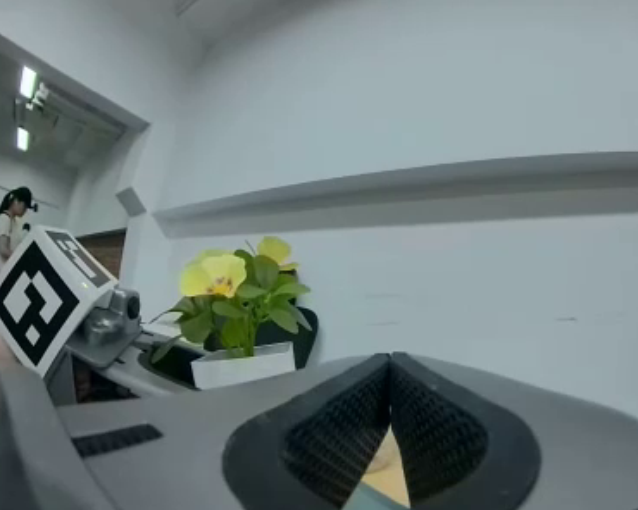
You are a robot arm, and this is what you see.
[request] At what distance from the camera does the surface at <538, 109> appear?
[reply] 570 millimeters
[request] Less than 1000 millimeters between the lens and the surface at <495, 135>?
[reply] Yes
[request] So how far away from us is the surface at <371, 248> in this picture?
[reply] 1001 millimeters
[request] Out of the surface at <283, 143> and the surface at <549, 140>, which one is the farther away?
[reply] The surface at <283, 143>
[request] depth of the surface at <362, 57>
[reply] 1014 millimeters
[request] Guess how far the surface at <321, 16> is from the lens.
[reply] 1276 millimeters
